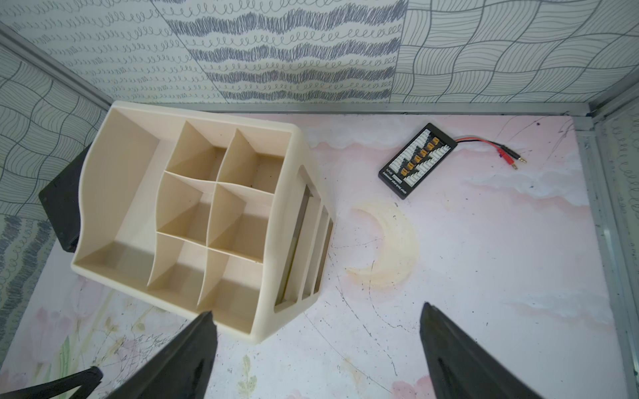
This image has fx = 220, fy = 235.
1. Tell me the gap between the fingertips and the black connector board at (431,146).
A: 65.9cm
B: 42.3cm
B
2. In this picture, the cream organizer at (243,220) is left of the gripper or right?
A: left
B: right
A
3. Looking down the gripper's axis, how far ahead of the tips is the cream organizer?
A: 12.4cm
B: 8.5cm
C: 26.2cm
D: 18.0cm
A
